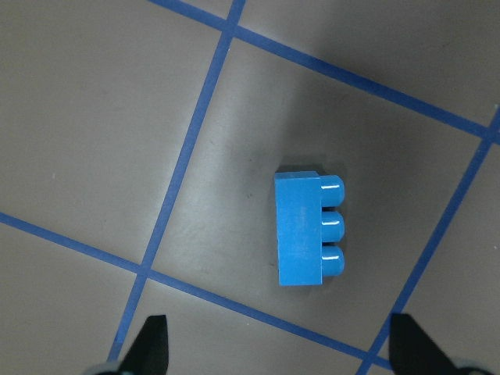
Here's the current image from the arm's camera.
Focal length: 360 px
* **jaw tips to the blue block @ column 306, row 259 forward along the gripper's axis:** 6 inches
